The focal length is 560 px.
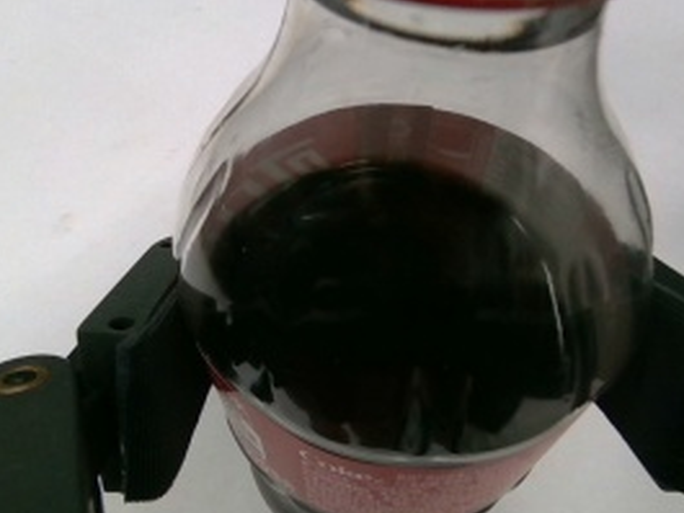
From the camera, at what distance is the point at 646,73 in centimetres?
30.9

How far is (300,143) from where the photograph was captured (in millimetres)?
68

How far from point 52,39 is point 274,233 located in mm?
312

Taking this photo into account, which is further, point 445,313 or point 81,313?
point 81,313

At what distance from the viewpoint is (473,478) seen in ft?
0.257

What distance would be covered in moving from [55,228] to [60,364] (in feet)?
0.631

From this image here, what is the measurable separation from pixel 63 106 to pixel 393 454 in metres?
0.279

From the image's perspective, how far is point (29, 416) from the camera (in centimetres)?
6.5

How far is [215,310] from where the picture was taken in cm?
7.7

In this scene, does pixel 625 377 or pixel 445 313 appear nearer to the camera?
pixel 445 313

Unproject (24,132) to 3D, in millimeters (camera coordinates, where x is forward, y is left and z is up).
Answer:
(275, 155, 60)

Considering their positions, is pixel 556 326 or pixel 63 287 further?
pixel 63 287

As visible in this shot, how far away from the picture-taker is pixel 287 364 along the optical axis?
0.071 metres

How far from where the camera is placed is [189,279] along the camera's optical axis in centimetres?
8.2

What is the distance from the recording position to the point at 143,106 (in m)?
0.287

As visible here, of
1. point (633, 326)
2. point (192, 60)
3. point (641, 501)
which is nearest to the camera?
point (633, 326)

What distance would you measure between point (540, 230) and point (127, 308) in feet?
0.190

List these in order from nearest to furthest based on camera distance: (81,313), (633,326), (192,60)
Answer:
(633,326), (81,313), (192,60)

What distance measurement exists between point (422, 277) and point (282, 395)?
2.4cm

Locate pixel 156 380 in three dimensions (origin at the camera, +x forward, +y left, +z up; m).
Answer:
(0.078, 0.026, -0.017)

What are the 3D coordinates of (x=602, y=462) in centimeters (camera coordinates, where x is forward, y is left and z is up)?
(19.4, -9.2, -7.3)

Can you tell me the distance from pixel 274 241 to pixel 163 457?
3.7 centimetres

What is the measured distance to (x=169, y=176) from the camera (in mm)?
262
